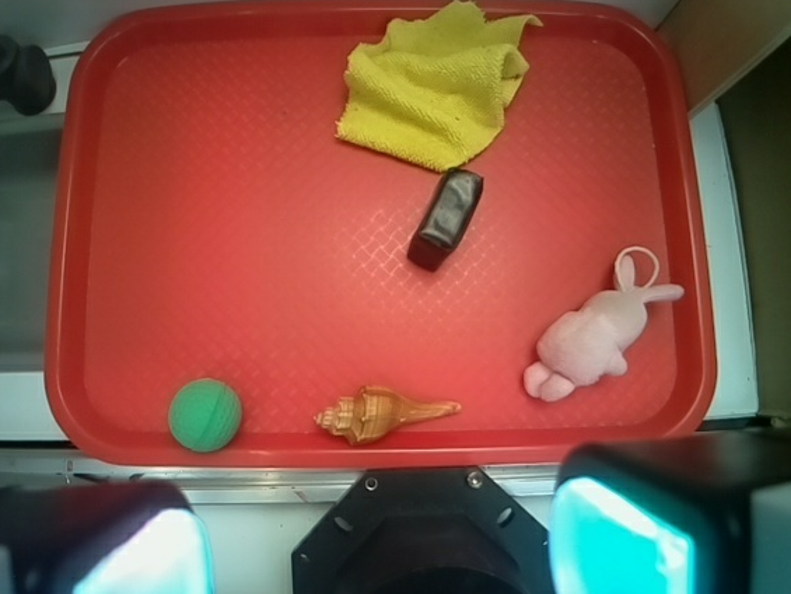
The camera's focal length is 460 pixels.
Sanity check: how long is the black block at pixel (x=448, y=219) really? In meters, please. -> 0.063 m or so.
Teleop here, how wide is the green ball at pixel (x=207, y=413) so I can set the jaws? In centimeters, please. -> Around 3.7 cm, I'd say.
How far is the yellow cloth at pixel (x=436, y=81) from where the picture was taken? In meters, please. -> I'd estimate 0.285 m.
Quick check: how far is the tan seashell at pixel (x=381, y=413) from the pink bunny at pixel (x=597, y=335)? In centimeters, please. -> 12.8 cm
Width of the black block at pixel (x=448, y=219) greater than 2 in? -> No
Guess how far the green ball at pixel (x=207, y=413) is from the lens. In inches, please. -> Roughly 9.6 in.
